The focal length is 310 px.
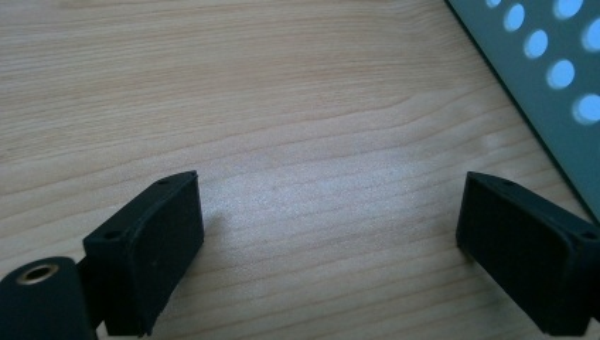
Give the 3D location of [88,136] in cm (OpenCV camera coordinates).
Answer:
(-8.6, -1.4, 12.3)

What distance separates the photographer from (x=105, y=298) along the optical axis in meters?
0.059

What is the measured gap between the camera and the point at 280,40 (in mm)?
150

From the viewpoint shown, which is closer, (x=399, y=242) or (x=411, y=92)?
(x=399, y=242)

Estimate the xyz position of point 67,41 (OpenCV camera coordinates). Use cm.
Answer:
(-11.2, -6.2, 14.6)

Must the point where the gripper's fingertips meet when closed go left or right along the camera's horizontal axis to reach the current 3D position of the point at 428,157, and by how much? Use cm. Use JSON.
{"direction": "right", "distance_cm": 4.3}

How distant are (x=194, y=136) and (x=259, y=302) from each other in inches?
2.71

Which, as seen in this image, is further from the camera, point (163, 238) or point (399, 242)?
point (399, 242)

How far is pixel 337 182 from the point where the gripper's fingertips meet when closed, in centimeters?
0.9

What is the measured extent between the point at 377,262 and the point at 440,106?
0.077 meters

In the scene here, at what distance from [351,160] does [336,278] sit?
0.046 metres

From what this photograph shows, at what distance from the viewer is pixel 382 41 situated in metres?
0.153

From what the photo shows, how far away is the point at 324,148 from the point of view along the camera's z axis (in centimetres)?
12.6

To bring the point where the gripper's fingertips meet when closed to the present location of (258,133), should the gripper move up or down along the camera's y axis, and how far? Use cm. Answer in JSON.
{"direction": "up", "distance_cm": 2.2}

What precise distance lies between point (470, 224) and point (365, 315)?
4.4 cm

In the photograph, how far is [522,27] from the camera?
0.432 feet

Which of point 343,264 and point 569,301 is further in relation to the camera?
point 343,264

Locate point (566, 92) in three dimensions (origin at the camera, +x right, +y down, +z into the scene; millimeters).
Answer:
(105, -30, 120)

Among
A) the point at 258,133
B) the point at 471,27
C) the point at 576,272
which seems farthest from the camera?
the point at 471,27

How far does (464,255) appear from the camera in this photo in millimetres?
110

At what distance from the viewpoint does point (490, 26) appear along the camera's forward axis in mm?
146

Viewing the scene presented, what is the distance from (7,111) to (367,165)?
0.495 feet

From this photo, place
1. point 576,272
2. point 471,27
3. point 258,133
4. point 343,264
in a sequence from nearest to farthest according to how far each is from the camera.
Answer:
point 576,272
point 343,264
point 258,133
point 471,27

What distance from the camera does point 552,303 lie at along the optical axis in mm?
65

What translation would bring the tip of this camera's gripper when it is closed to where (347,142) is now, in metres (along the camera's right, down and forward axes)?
(0.010, -0.019, 0.014)

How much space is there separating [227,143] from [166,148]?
0.079ft

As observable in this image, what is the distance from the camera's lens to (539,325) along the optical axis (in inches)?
2.68
